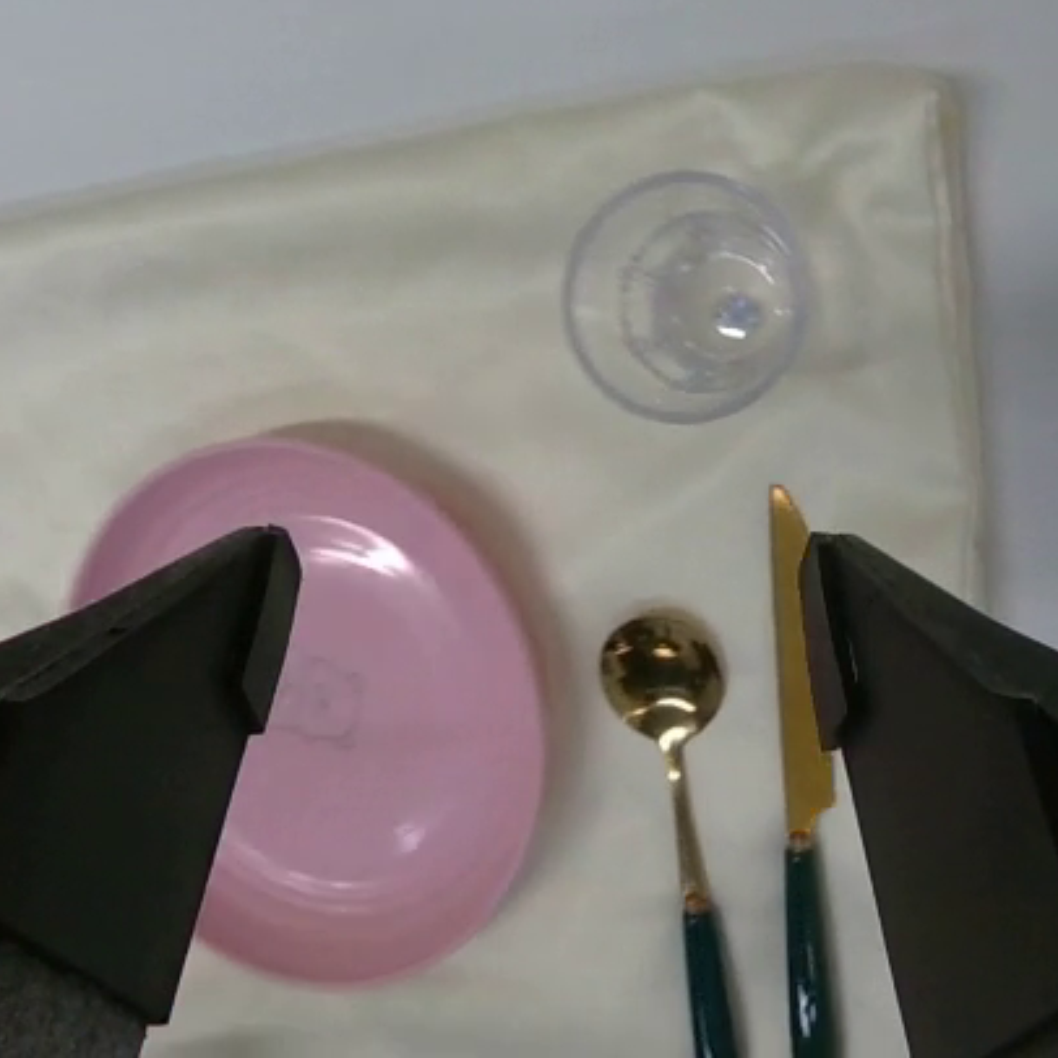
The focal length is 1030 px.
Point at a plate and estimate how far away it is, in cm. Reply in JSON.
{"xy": [389, 785], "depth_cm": 37.1}
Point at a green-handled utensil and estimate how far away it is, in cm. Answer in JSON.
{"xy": [806, 770], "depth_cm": 32.5}
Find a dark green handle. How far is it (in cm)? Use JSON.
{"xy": [806, 915], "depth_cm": 32.5}
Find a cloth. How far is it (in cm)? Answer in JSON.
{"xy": [360, 295], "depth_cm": 36.3}
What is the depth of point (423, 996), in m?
0.373
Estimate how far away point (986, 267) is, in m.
0.302
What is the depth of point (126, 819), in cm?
10.2
